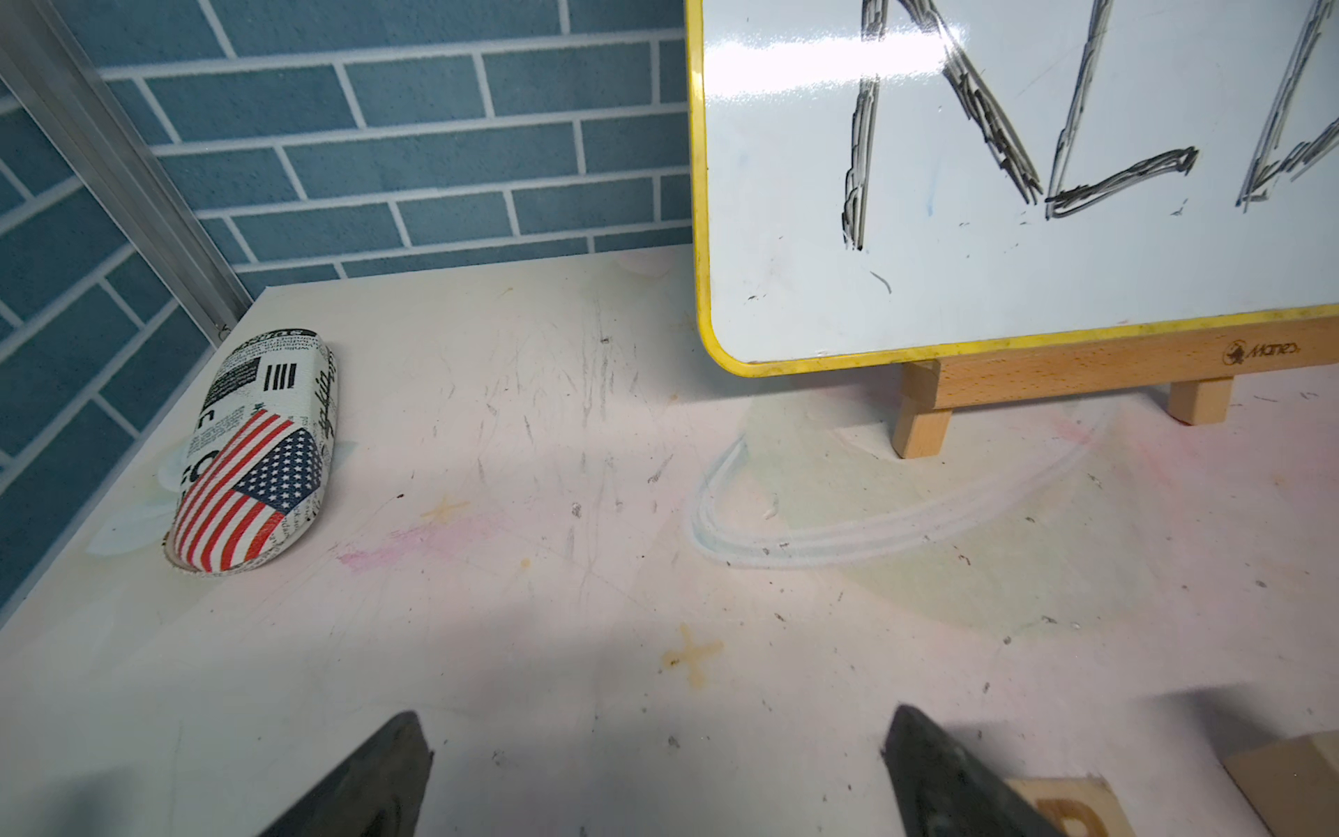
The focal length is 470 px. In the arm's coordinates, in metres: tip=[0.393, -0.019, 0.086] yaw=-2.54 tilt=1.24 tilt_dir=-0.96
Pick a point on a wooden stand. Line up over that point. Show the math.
Wooden stand: pixel (1192, 358)
Where the gripper would land: (660, 795)
Error right in the image: about 0.228 m
Error up in the image: about 0.134 m
Image right, in the arm's axes = (cos(yaw), sin(yaw)) = (cos(-2.54), sin(-2.54)) = (-0.824, -0.566)
Image up, in the arm's axes = (-sin(yaw), cos(yaw)) = (0.566, -0.824)
Move = error right * image right + error up * image up = 0.228 * (-0.824, -0.566) + 0.134 * (0.566, -0.824) = (-0.112, -0.239) m
New position = tip + move = (0.393, -0.019) + (-0.112, -0.239) = (0.281, -0.258) m
Distance to move = sqrt((-0.112)^2 + (-0.239)^2) = 0.264 m
Already lined up (within 0.02 m)? 0.264 >= 0.02, so no
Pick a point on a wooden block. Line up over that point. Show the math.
Wooden block: pixel (1197, 405)
Where the gripper would land: (660, 795)
Error right in the image: about 0.274 m
Error up in the image: about 0.150 m
Image right, in the arm's axes = (cos(yaw), sin(yaw)) = (cos(-2.54), sin(-2.54)) = (-0.824, -0.566)
Image up, in the arm's axes = (-sin(yaw), cos(yaw)) = (0.566, -0.824)
Move = error right * image right + error up * image up = 0.274 * (-0.824, -0.566) + 0.150 * (0.566, -0.824) = (-0.141, -0.279) m
New position = tip + move = (0.393, -0.019) + (-0.141, -0.279) = (0.252, -0.298) m
Distance to move = sqrt((-0.141)^2 + (-0.279)^2) = 0.313 m
Already lined up (within 0.02 m)? 0.313 >= 0.02, so no
